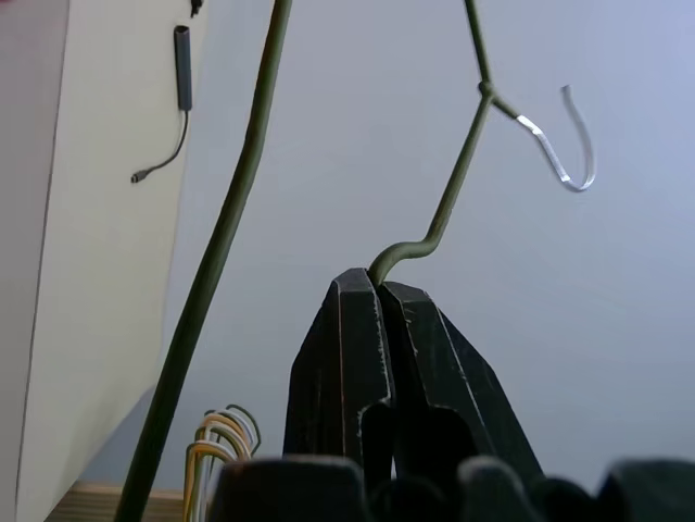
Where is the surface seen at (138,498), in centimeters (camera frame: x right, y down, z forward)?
(-3.4, 4.0, 7.1)

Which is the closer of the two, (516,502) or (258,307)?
(516,502)

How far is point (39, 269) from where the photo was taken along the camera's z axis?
288mm

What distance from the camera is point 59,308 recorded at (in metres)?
0.324

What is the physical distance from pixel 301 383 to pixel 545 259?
685mm

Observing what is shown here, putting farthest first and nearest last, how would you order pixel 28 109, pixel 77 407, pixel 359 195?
pixel 359 195 → pixel 77 407 → pixel 28 109

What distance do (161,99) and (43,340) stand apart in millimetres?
288

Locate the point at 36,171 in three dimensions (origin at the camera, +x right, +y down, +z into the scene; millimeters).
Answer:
(-198, -57, 274)

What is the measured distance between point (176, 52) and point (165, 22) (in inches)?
1.67

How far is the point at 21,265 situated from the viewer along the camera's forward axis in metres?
0.281

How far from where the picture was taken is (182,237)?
619 millimetres

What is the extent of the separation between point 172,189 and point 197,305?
53.8 cm

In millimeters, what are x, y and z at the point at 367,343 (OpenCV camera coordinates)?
(4, 13, 67)

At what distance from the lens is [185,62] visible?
503 mm

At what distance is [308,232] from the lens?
627 millimetres

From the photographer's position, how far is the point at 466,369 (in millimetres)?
65

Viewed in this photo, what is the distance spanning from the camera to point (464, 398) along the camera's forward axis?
6.1 cm

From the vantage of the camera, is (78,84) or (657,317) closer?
(78,84)

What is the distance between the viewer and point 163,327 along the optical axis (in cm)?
64.1

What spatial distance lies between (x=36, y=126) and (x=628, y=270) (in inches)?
31.16

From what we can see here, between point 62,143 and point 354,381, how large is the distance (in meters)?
0.310

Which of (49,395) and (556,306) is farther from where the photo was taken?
(556,306)

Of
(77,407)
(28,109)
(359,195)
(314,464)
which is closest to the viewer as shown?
(314,464)
